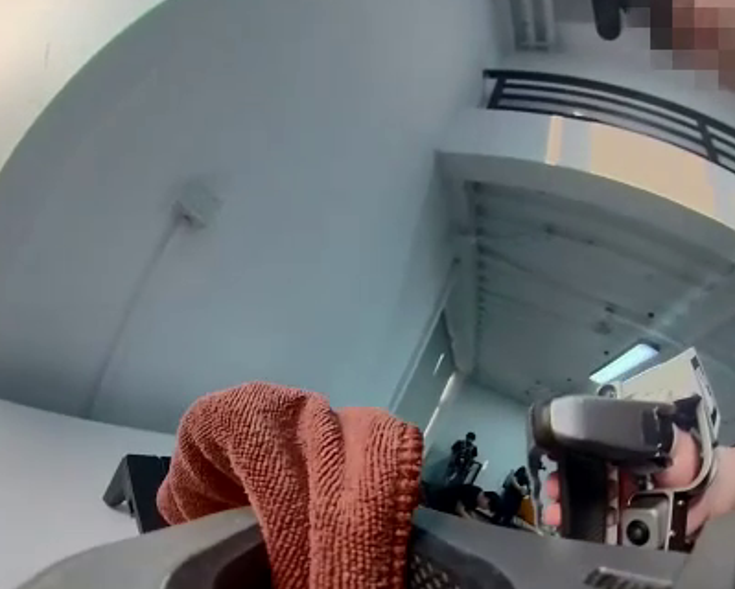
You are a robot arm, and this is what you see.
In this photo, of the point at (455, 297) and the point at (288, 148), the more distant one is the point at (455, 297).
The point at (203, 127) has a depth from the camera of 0.53 m.
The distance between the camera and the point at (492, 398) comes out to 4.86 m.
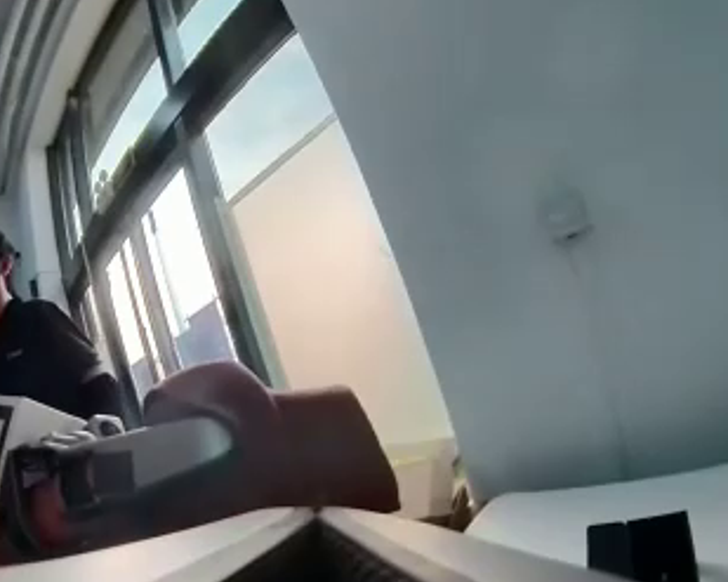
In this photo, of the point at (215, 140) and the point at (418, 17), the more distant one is the point at (215, 140).
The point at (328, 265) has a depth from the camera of 1.36 m.
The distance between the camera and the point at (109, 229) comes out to 2.17 m.
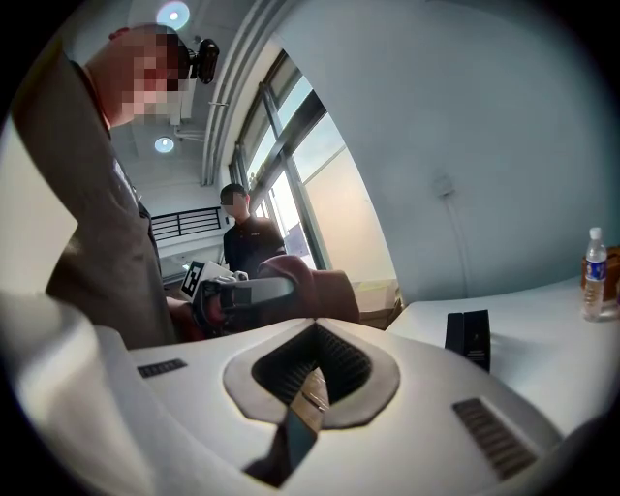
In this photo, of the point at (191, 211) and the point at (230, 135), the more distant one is the point at (191, 211).
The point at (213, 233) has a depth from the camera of 4.18 m.
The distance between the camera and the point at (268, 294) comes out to 0.14 m.
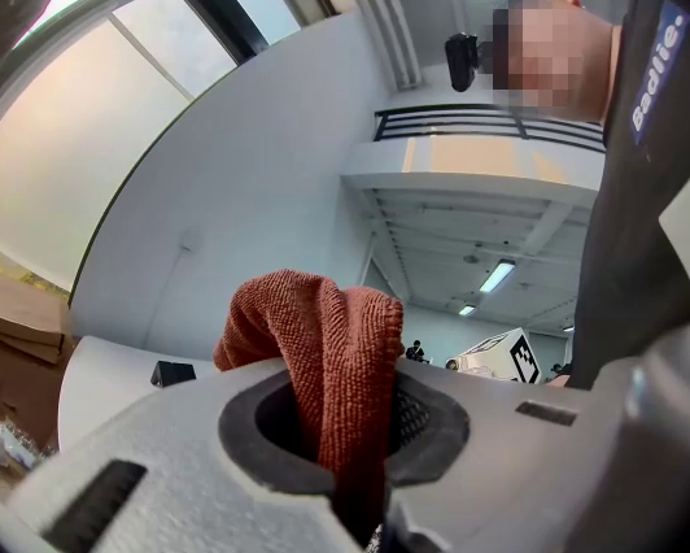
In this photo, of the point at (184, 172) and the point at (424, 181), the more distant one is the point at (424, 181).
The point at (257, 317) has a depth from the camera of 0.09 m.
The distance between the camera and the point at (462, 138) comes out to 1.22 m.
